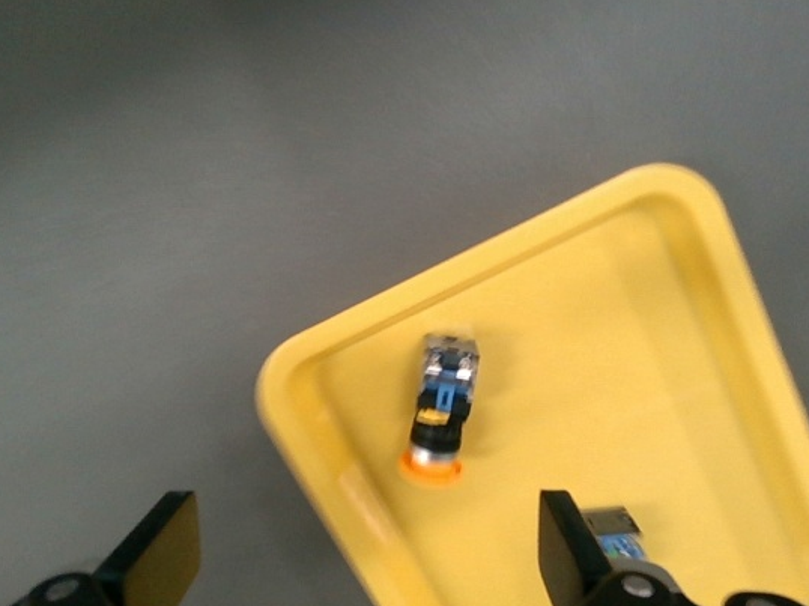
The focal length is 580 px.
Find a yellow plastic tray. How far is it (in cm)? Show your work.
Position in the image: (636, 387)
Opposite edges: (354, 569), (796, 394)
Apparent size = sqrt((796 - 354)^2 + (569 - 394)^2) = 475 px
Real size: about 27.1 cm
Depth = focal length * real size / apparent size = 580 * 27.1 / 475 = 33.1 cm
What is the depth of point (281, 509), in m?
0.373
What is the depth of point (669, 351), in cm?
33.9
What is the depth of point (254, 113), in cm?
31.9
